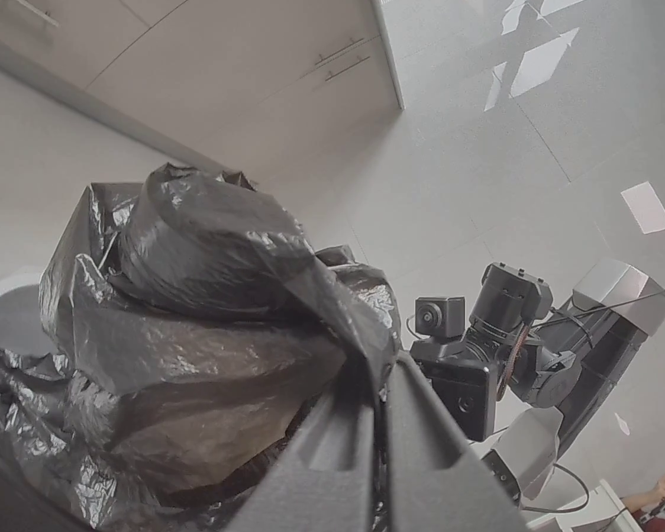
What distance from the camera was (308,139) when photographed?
107.6 centimetres

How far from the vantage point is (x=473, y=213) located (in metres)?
0.996

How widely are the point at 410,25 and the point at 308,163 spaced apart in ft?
2.594

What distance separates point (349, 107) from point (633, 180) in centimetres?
112.0

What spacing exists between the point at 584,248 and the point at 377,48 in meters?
0.976

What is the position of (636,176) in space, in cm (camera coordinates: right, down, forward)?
(113.5, -27.4, 77.4)

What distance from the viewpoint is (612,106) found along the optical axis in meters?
0.789

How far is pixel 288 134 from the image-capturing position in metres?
1.004

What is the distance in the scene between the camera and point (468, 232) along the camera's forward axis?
1002 millimetres

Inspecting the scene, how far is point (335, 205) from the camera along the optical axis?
1.160 meters

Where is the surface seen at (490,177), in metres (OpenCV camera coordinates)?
(0.565, -0.303, 0.973)

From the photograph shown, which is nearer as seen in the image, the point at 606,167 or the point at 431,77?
the point at 606,167

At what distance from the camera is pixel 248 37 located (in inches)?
22.20

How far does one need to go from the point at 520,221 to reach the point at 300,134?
848 millimetres

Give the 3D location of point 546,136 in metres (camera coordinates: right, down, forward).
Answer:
(0.795, -0.453, 0.895)

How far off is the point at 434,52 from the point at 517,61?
359 mm

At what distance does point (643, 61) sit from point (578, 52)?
0.347 m

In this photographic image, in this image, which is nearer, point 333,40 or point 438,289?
point 333,40

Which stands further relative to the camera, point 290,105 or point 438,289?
point 438,289

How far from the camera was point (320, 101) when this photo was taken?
2.911 feet

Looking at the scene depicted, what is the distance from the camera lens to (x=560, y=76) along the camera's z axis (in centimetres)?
85.7
